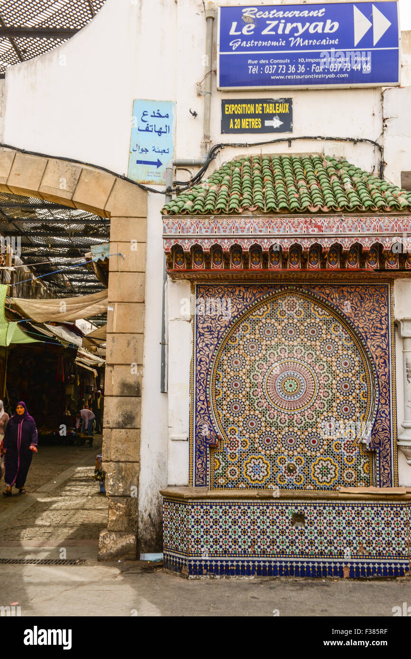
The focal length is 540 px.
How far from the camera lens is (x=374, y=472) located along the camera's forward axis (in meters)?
6.38

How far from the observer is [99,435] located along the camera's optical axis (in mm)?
23594

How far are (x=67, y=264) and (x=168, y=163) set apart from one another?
23.7ft

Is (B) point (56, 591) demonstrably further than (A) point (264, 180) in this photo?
No

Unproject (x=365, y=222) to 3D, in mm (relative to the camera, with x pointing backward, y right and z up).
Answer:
(-6102, 1814, 1214)

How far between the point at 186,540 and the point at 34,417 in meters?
12.6

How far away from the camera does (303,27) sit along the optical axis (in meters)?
7.43

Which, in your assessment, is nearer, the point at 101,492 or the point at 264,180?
the point at 264,180

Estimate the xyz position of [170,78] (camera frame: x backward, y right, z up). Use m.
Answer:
(-7.53, -0.48, 3.51)

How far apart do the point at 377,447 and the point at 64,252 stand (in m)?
8.90

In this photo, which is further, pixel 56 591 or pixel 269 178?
pixel 269 178

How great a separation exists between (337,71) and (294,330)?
3.69m

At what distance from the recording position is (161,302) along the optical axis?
7.17m

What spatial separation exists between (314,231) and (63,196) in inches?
140

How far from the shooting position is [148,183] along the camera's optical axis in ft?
24.2

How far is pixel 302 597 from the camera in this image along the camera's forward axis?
5445mm

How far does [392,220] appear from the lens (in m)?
6.06

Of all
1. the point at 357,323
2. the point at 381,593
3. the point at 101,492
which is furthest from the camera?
the point at 101,492

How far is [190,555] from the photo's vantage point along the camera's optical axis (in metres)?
6.07

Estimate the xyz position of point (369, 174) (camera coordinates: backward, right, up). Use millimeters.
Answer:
(-7062, 2162, 2034)

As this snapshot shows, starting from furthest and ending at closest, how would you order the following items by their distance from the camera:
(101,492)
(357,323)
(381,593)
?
(101,492) → (357,323) → (381,593)

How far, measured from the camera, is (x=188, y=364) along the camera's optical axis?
21.8ft

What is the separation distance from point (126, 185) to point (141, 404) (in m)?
2.99
